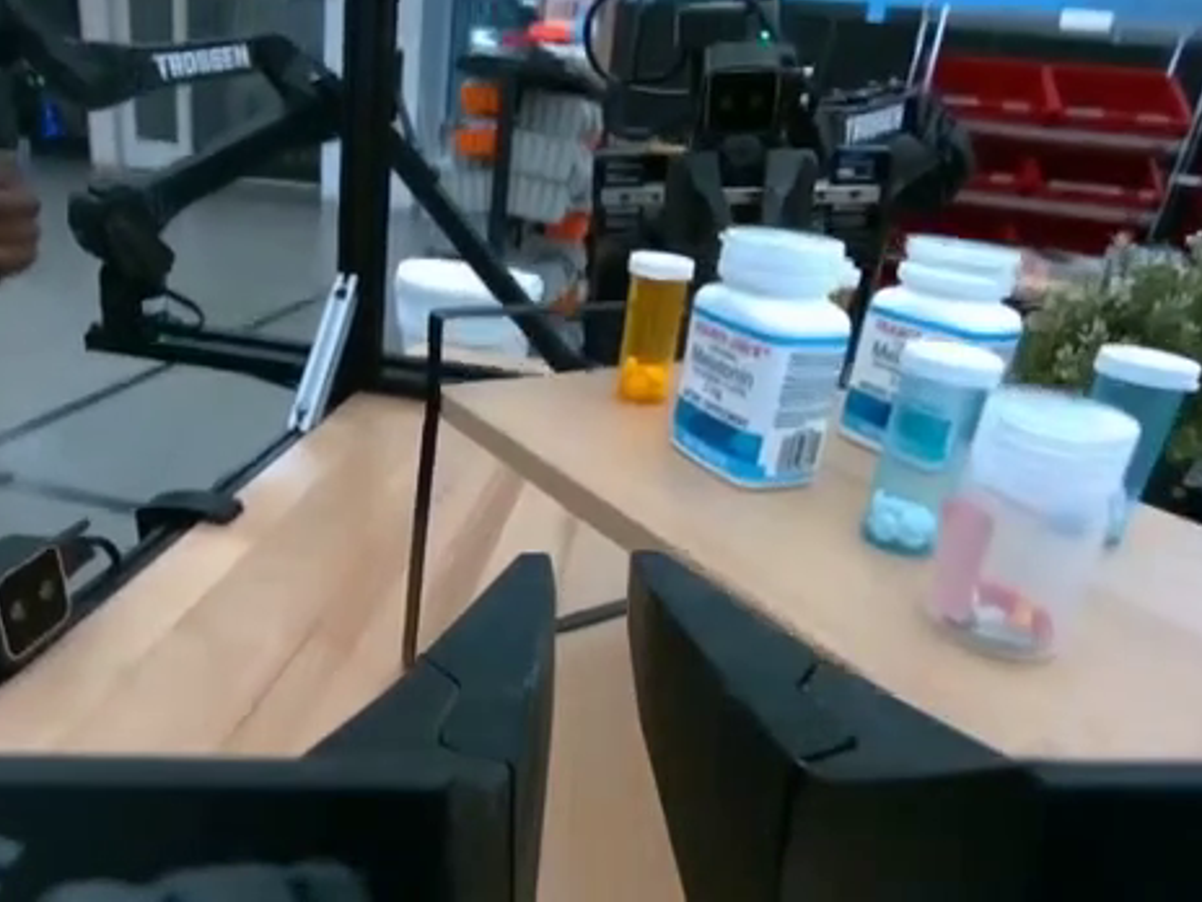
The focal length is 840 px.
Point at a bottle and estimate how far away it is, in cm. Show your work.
Location: (770, 322)
Endpoints: (688, 342), (841, 372)
Apparent span = sqrt((841 - 688)^2 + (372 - 342)^2) = 156 px
Actual span: about 5.1 cm
Distance from the camera = focal length * actual span / apparent span = 840 * 5.1 / 156 = 27.5 cm
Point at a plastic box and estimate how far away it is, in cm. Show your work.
Location: (1120, 99)
Endpoints: (1056, 96), (1188, 104)
Apparent span = sqrt((1188 - 1056)^2 + (104 - 96)^2) = 132 px
Actual span: about 54.2 cm
Distance from the camera = focal length * actual span / apparent span = 840 * 54.2 / 132 = 344.9 cm
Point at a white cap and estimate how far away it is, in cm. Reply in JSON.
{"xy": [1138, 366], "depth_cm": 25.1}
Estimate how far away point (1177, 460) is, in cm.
52.8
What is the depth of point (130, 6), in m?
4.461
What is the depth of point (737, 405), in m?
0.279
